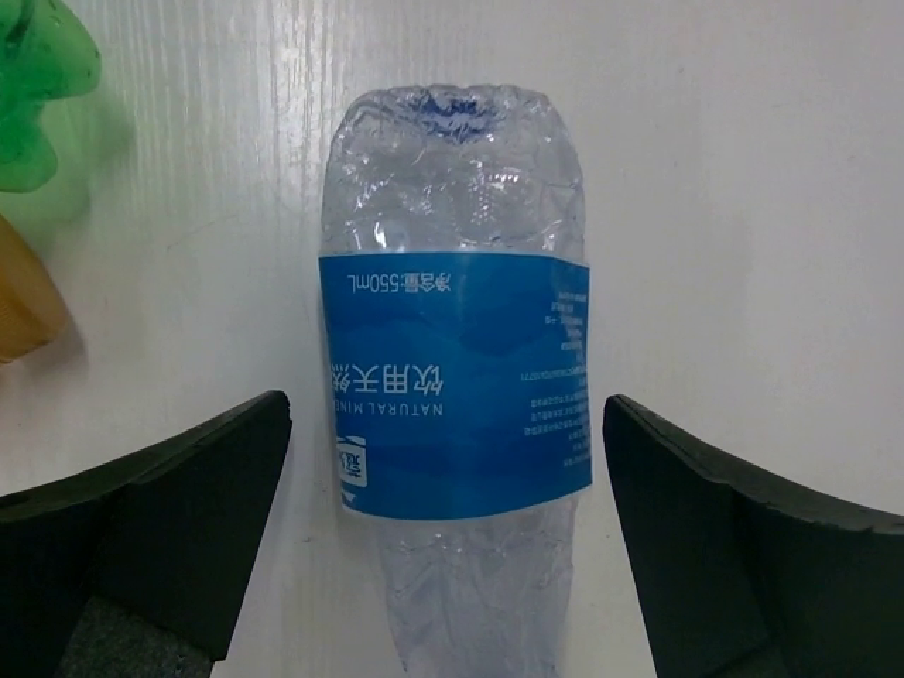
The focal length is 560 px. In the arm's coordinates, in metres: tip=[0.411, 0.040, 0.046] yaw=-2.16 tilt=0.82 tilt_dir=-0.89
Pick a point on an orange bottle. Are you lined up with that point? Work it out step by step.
Orange bottle: at (21, 304)
Spot straight below the gripper: (442, 406)
Error right in the picture ≈ -0.097 m
Error up in the picture ≈ 0.029 m
Picture right, in the arm's axes = (cos(yaw), sin(yaw)) = (cos(-2.16), sin(-2.16)) = (-0.556, -0.831)
Picture up, in the arm's axes = (-sin(yaw), cos(yaw)) = (0.831, -0.556)
Move = error right · picture right + error up · picture up = -0.097 · (-0.556, -0.831) + 0.029 · (0.831, -0.556) = (0.078, 0.064) m
Goal = tip + move = (0.411, 0.040) + (0.078, 0.064) = (0.489, 0.104) m
Distance to move = √(0.078² + 0.064²) = 0.101 m
Lined up (within 0.02 m)? 0.101 ≥ 0.02, so no
